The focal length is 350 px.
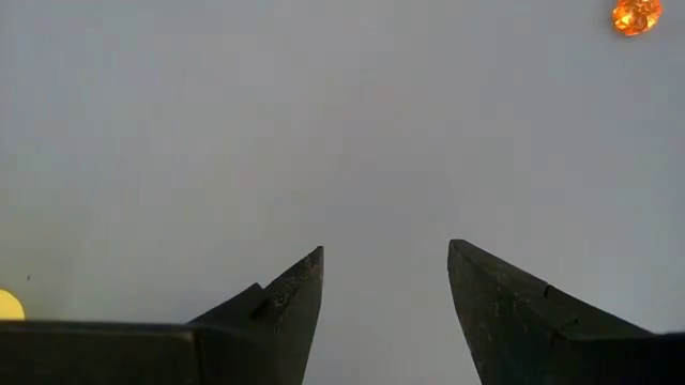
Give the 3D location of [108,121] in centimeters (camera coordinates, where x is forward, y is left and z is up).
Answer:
(20.2, 14.0, 4.4)

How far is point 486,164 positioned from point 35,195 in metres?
0.27

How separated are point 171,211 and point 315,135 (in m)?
0.10

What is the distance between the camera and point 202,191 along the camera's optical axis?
0.21 metres

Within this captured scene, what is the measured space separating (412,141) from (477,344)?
143 millimetres

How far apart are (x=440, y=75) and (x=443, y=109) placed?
2.0 cm

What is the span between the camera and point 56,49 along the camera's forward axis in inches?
7.76

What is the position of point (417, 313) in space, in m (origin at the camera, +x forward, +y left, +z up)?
(0.222, -0.046, -0.075)

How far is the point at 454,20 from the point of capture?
202 mm

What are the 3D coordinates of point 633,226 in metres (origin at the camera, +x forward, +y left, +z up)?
(0.220, -0.184, -0.019)

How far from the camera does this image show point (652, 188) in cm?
21.7

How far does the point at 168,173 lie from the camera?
0.21m

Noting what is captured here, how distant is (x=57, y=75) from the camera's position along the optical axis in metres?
0.20

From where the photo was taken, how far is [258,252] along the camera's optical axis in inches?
8.42

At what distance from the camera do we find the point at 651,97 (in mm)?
211

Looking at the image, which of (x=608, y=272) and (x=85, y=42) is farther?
(x=608, y=272)

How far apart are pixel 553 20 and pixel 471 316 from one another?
20.1 cm

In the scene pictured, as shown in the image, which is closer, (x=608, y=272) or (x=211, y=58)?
(x=211, y=58)

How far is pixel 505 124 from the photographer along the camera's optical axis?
8.27 inches

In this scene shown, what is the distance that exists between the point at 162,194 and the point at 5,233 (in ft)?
0.32

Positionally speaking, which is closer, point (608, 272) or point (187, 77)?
point (187, 77)
